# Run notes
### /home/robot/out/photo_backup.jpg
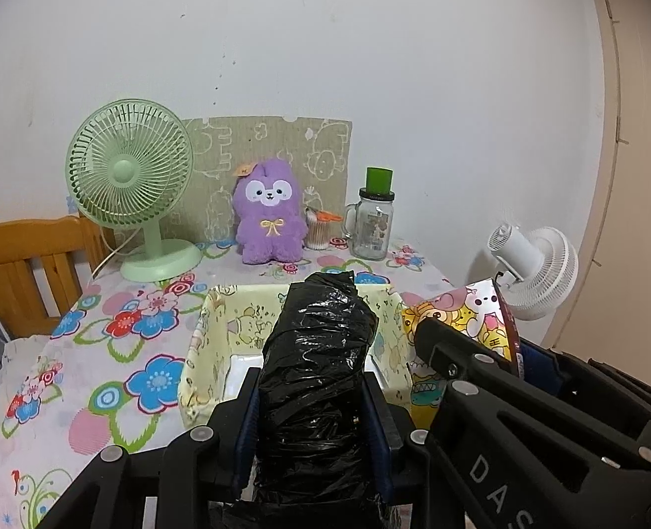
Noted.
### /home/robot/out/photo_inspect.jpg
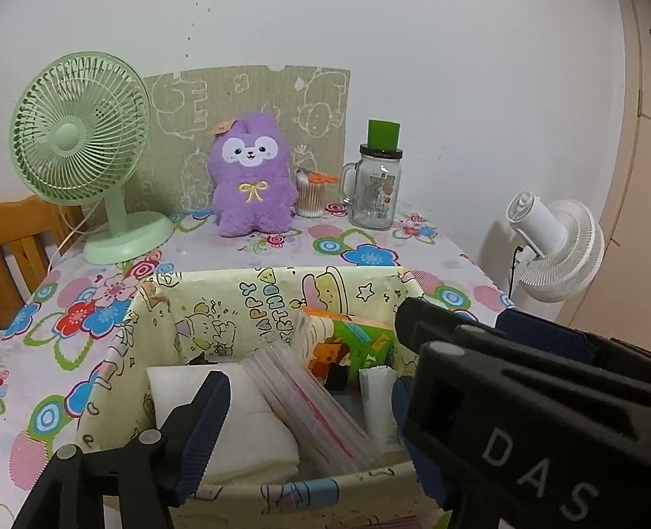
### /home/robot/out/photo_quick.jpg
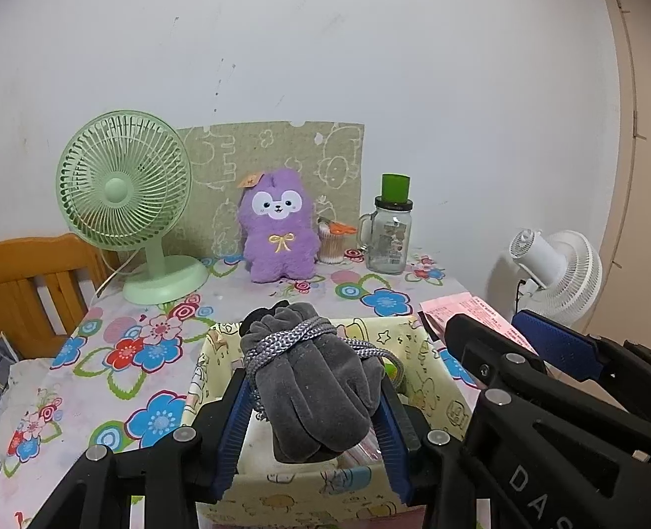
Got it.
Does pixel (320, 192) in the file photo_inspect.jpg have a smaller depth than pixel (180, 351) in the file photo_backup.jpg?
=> nope
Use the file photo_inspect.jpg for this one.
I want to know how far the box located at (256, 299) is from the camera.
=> 8.6 inches
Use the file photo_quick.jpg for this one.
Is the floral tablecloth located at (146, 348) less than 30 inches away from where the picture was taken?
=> yep
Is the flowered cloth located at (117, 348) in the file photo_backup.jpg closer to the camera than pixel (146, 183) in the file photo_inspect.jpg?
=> yep
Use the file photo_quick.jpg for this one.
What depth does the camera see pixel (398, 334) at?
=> 11.4 inches
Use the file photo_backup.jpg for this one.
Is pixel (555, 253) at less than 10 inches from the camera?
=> nope
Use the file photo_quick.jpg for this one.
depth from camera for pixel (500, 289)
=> 35.0 inches
